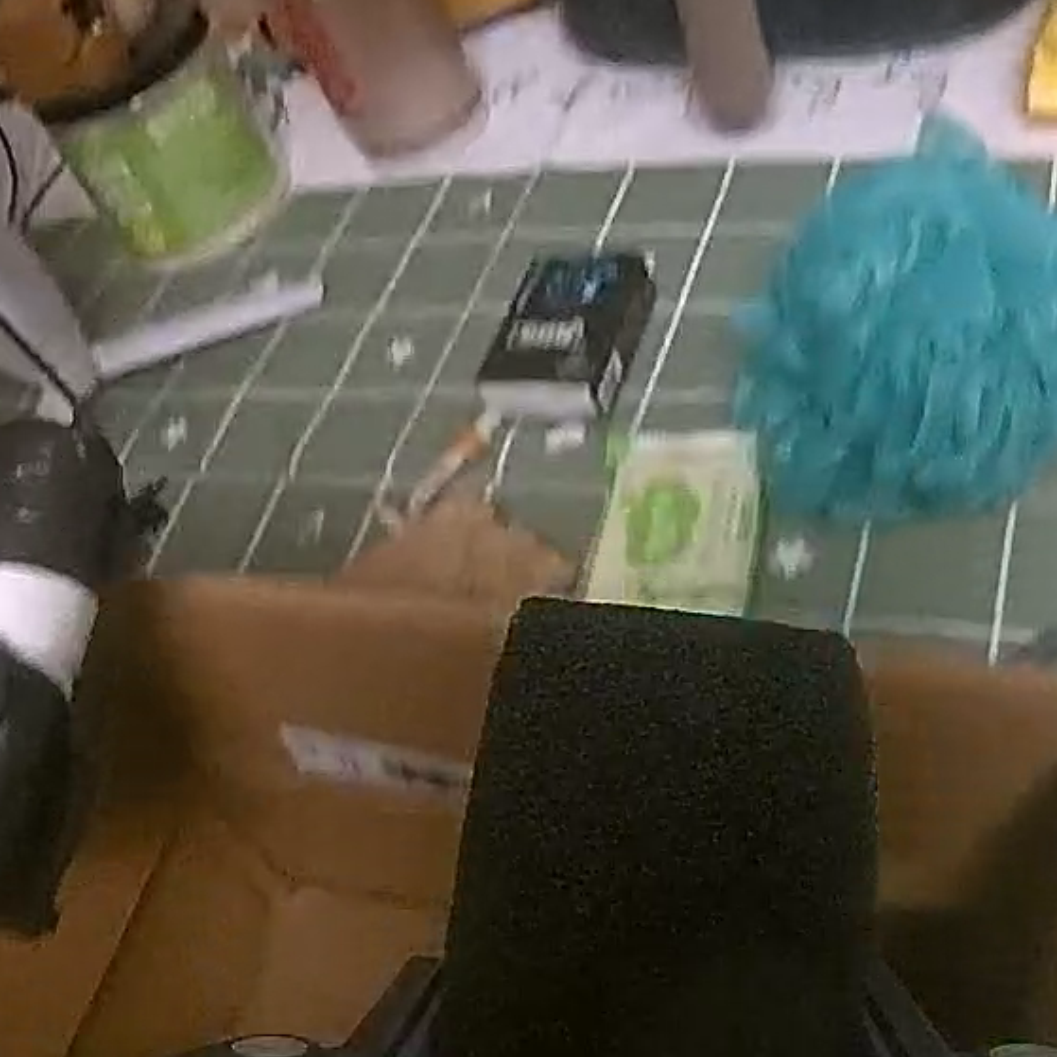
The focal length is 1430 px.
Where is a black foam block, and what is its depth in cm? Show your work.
Position in the image: (670, 969)
Opposite edges: (440, 982), (863, 1013)
Apparent span = √((863 − 440)² + (1013 − 982)²) = 424 px
Physical span ≈ 3.7 cm
Distance from the camera = focal length × physical span / apparent span = 1430 × 3.7 / 424 = 12.5 cm
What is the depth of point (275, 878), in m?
0.428
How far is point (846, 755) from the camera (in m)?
0.132
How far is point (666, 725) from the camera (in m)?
0.133
